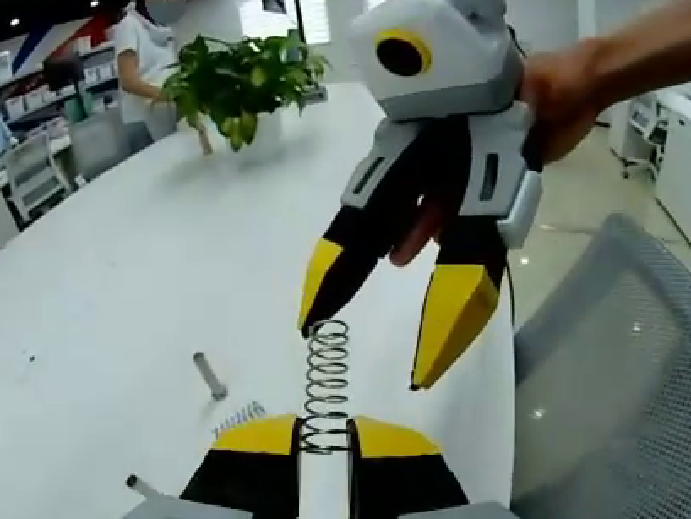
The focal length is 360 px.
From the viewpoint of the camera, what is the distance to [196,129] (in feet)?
2.770

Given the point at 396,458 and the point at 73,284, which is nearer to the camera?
the point at 396,458

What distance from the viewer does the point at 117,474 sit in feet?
0.769

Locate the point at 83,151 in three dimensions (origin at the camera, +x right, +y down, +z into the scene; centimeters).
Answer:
(-188.0, -77.8, 198.3)

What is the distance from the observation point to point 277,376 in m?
0.329

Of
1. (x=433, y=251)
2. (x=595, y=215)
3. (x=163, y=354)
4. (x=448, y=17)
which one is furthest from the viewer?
(x=595, y=215)

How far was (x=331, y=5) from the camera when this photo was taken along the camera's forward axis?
4611mm

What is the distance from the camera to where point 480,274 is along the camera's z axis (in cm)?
12.5

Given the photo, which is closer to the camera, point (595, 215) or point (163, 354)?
point (163, 354)

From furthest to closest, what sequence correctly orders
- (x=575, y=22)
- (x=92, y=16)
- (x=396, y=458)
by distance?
(x=92, y=16) > (x=575, y=22) > (x=396, y=458)

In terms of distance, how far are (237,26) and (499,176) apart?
6252 mm

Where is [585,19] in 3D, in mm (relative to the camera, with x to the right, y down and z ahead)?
(2917, -2837, 2815)

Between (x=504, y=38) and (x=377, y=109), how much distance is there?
3.722 feet

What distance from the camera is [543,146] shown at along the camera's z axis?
18.9 cm

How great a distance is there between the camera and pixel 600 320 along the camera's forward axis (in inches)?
9.80

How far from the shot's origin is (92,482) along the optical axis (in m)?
0.222

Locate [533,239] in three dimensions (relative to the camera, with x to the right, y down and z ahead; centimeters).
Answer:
(108.0, -11.3, 185.4)

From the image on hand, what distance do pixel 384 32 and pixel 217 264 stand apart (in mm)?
426

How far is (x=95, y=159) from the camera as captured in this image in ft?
7.013

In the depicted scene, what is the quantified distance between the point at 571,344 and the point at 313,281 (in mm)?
260

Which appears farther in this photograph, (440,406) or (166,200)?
(166,200)

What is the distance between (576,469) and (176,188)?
34.93 inches

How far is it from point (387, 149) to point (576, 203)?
2530mm
